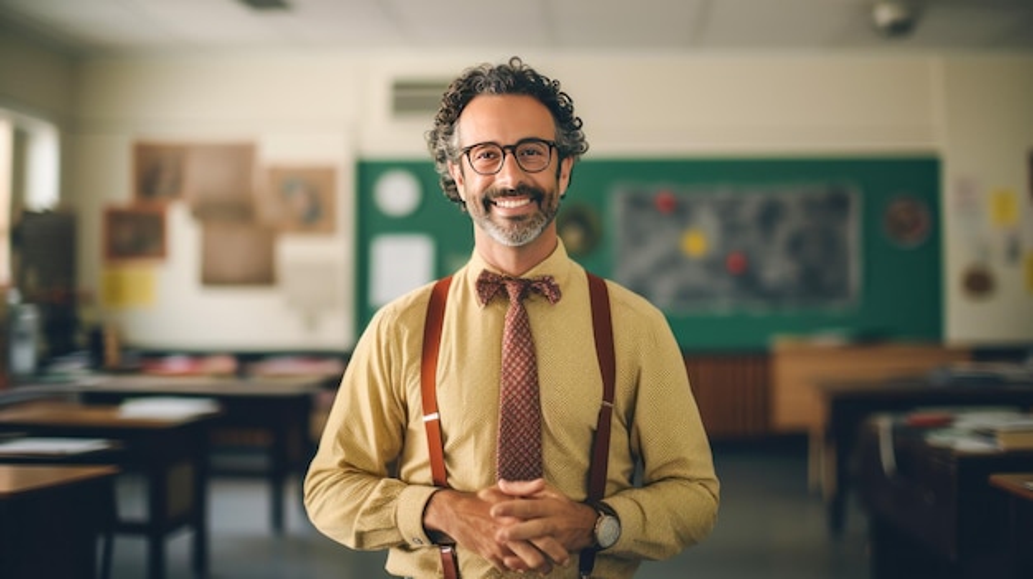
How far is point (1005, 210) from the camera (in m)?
5.957
